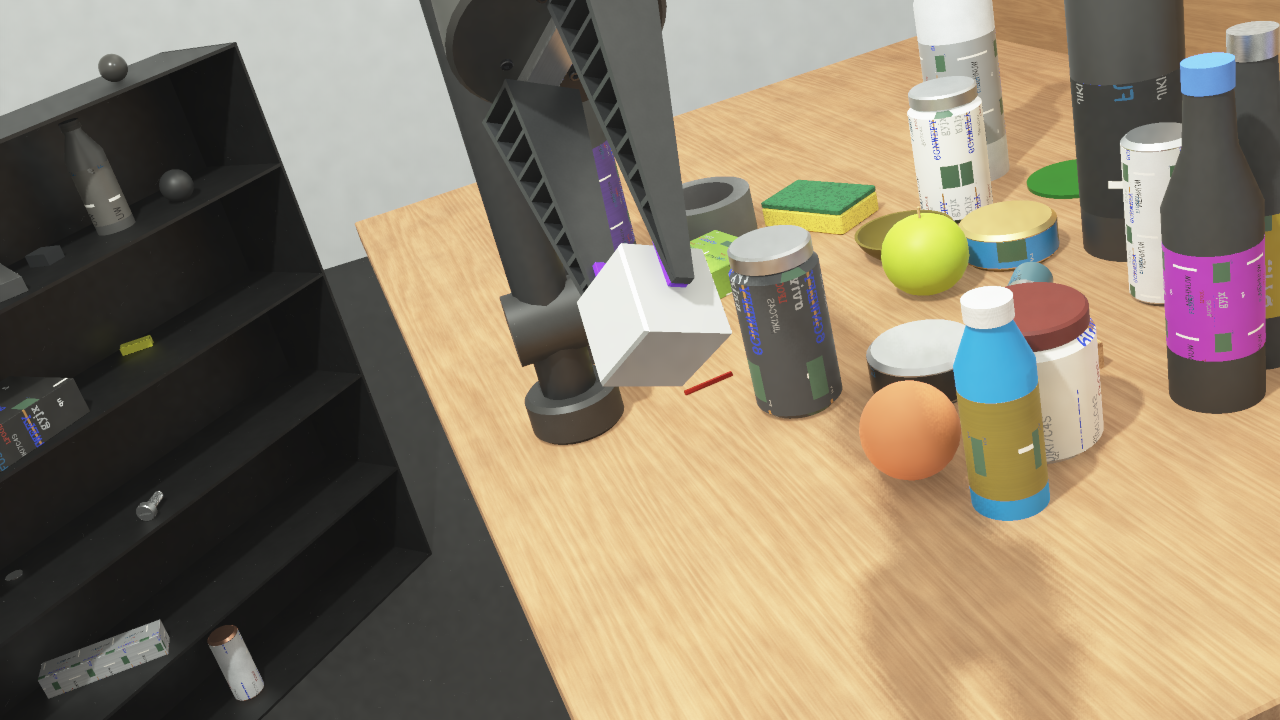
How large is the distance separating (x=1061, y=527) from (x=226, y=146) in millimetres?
1742

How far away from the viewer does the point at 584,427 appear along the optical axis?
963mm

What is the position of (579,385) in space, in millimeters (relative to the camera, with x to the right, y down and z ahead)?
(-48, 20, 968)

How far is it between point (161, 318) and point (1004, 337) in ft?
5.709

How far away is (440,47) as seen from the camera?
2.863 ft

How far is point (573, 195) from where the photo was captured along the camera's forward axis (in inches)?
17.06

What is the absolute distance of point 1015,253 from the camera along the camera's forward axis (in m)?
1.050

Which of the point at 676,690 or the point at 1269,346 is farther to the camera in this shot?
the point at 1269,346

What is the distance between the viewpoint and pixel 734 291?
2.944ft

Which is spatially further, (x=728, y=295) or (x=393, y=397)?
(x=393, y=397)

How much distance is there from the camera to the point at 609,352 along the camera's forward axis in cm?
38.2

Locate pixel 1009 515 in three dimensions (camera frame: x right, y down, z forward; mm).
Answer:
(230, 97, 755)

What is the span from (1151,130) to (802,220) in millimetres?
401

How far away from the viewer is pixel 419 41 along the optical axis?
395.2cm

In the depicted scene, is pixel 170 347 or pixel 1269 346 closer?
pixel 1269 346

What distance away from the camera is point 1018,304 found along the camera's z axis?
792 mm

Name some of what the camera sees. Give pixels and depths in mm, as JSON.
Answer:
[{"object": "can", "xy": [1010, 235], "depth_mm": 1046}, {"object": "ball", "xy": [910, 430], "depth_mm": 781}]

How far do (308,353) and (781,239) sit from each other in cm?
157.8
